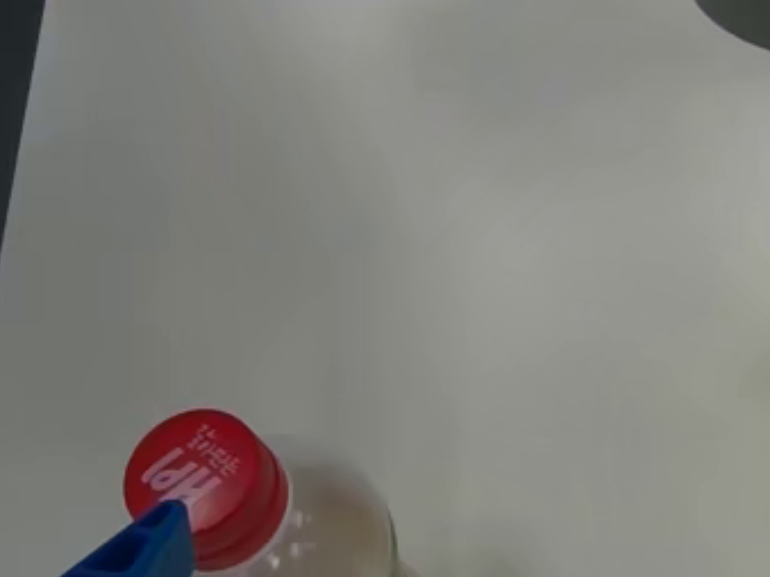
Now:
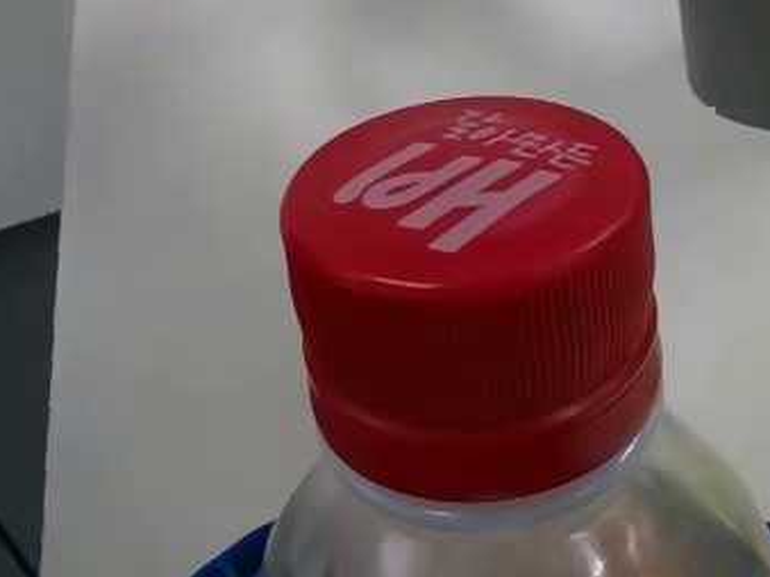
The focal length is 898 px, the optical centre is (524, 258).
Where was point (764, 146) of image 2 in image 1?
[736, 57]
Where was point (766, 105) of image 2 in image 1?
[749, 16]
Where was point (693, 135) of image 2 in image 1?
[674, 27]
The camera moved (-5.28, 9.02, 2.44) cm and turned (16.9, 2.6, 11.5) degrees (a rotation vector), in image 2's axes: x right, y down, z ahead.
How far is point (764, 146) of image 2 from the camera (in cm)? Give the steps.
In image 1: (736, 57)
Lens distortion: small
With the camera's turn undone = (736, 57) rotated by (-16.9, -2.6, -11.5) degrees = (672, 291)
Parallax in y = 291 − 146 = 145 px
Pixels from centre = 291 − 258 = 33 px
Depth = (focal length × move down − pixels from centre × move ahead) ÷ parallax = (898 × 9.02 − 33 × 2.44) ÷ 145 = (8099.96 − 80.52) ÷ 145 = 8019.44 ÷ 145 = 55.3 cm
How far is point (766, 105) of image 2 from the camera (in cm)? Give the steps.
In image 1: (749, 16)
Lens distortion: small
With the camera's turn undone = (749, 16) rotated by (-16.9, -2.6, -11.5) degrees = (674, 252)
Parallax in y = 252 − 105 = 147 px
Pixels from centre = 252 − 258 = -6 px
Depth = (focal length × move down − pixels from centre × move ahead) ÷ parallax = (898 × 9.02 − (-6) × 2.44) ÷ 147 = (8099.96 − (-14.64)) ÷ 147 = 8114.6 ÷ 147 = 55.2 cm
